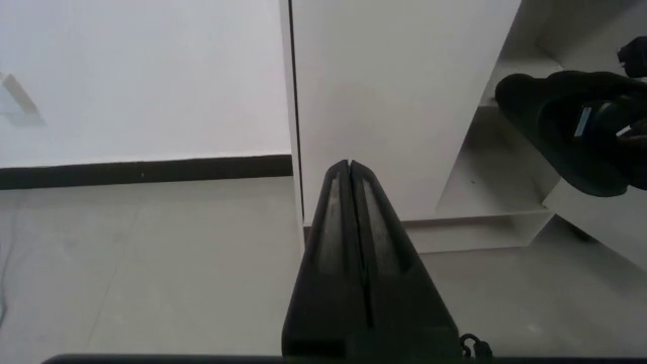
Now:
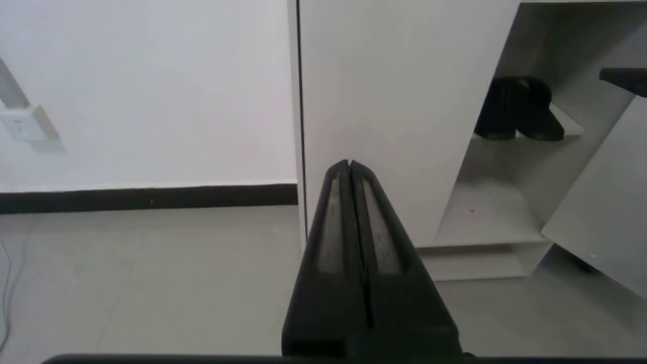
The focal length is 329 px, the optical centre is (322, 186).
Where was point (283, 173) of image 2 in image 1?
[276, 144]
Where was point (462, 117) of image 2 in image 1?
[468, 87]
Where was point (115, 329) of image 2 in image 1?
[112, 305]
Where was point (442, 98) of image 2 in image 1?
[447, 66]
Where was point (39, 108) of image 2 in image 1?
[11, 78]
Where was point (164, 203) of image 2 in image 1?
[155, 177]
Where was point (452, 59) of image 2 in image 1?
[460, 21]
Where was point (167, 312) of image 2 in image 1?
[163, 288]
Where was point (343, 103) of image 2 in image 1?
[339, 73]
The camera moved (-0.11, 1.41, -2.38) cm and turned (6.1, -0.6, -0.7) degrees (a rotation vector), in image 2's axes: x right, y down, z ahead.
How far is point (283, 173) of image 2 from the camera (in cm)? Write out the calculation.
Same point in image 1: (276, 144)
Lens distortion: small
Without the rotation = (276, 144) rotated by (-6.1, 0.6, 0.7) degrees = (280, 179)
Shift in y = 179 - 173 = 6 px, too small to triangulate
Depth ~ 74.1 cm
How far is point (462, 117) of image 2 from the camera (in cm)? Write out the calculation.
Same point in image 1: (468, 87)
Lens distortion: small
Without the rotation = (468, 87) rotated by (-6.1, 0.6, 0.7) degrees = (469, 126)
Shift in y = 126 - 117 = 9 px, too small to triangulate
Depth ~ 41.4 cm
